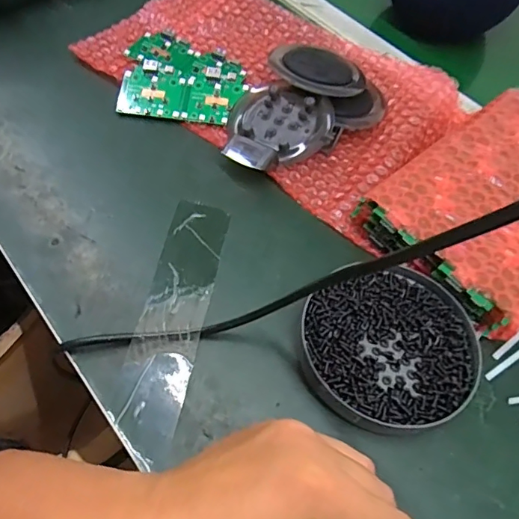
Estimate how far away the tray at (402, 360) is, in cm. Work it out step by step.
Edge pixels: (300, 349), (481, 349)
Physical size ≈ 12.2 cm
Apparent size = 481 − 300 = 181 px
Focal length ≈ 490 px
Depth = focal length × physical size ÷ apparent size = 490 × 12.2 ÷ 181 = 33.0 cm
